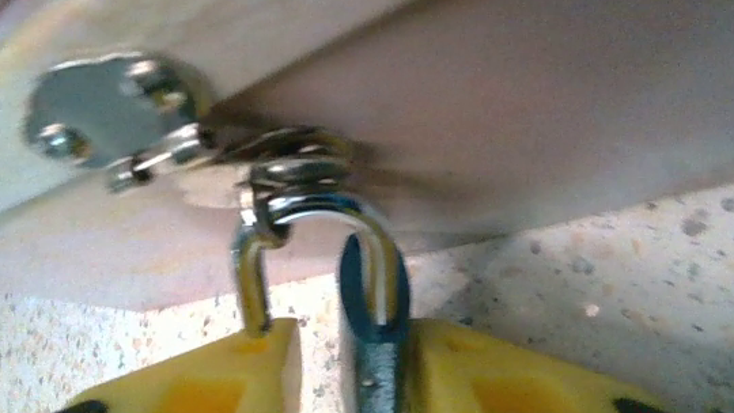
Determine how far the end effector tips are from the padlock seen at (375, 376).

0.6 in

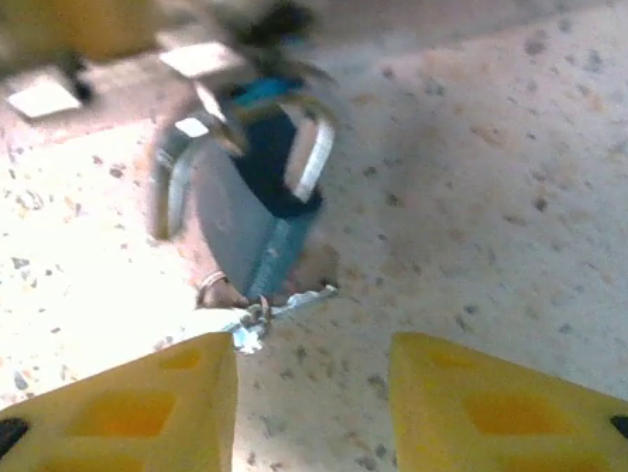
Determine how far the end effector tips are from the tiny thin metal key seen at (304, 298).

0.6 in

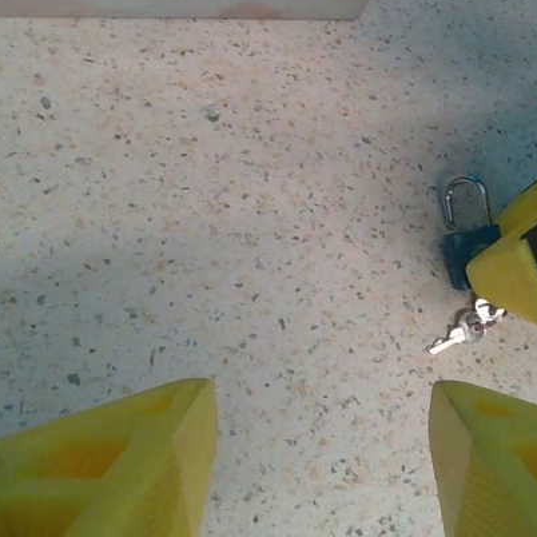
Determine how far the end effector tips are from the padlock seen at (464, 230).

6.6 in

